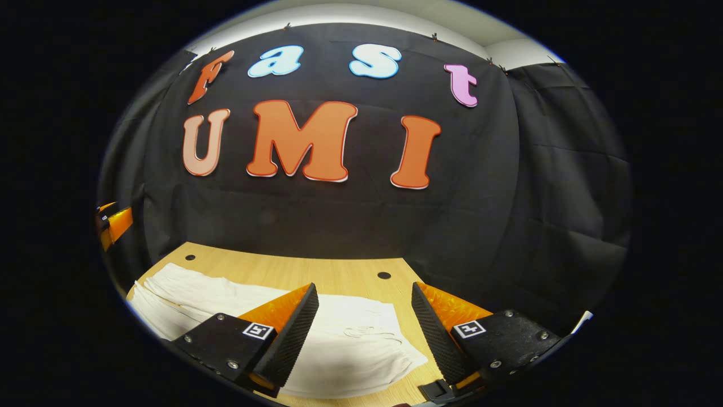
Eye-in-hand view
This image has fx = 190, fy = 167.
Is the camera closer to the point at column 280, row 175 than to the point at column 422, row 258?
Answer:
yes
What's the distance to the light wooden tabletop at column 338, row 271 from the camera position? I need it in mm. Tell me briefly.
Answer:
It's roughly 610 mm from the lens.
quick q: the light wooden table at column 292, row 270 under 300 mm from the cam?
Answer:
no
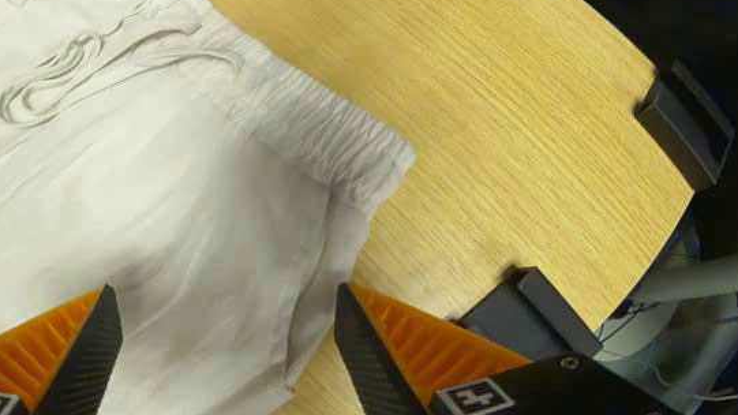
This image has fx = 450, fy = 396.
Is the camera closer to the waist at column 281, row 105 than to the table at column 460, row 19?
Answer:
yes
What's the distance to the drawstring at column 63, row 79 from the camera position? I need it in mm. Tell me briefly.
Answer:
It's roughly 173 mm from the lens.
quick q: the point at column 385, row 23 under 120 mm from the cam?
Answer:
no
